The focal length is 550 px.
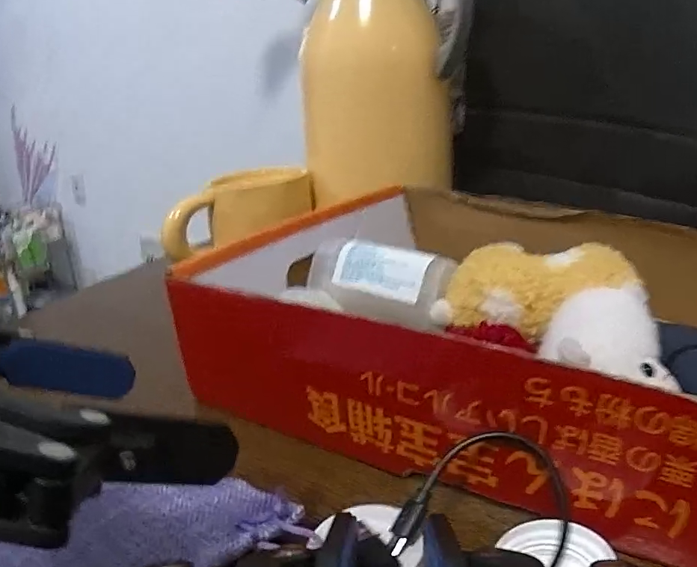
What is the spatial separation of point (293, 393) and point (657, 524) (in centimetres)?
15.1

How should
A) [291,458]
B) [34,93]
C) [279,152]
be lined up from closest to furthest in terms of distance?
[291,458]
[279,152]
[34,93]

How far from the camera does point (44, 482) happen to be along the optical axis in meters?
0.083

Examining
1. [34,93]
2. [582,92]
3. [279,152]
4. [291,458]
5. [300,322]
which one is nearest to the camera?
[300,322]

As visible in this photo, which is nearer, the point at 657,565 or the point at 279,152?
the point at 657,565

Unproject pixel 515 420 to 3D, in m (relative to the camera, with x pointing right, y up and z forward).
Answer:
(0.053, -0.043, 0.168)

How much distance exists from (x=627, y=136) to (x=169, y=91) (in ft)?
3.103

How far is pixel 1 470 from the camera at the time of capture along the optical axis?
81mm

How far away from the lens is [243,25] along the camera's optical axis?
0.903m

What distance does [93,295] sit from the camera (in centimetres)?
47.5

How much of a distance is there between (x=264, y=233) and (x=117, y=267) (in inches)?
52.99

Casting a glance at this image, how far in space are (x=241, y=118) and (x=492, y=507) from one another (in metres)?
0.907

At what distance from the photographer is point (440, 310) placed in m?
0.280

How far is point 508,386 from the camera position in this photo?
6.51 inches

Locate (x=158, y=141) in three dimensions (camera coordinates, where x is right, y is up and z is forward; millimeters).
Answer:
(-424, 332, 1175)

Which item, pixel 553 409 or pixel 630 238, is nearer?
pixel 553 409

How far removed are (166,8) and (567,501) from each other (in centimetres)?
118.9

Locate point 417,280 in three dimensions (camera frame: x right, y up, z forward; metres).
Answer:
(0.035, 0.002, 0.286)

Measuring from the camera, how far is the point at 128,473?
11.5cm

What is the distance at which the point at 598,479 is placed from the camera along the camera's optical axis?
15.6cm

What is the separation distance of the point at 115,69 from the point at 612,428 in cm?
139.9

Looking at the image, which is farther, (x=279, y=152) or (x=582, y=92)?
(x=279, y=152)

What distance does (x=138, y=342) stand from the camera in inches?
14.38
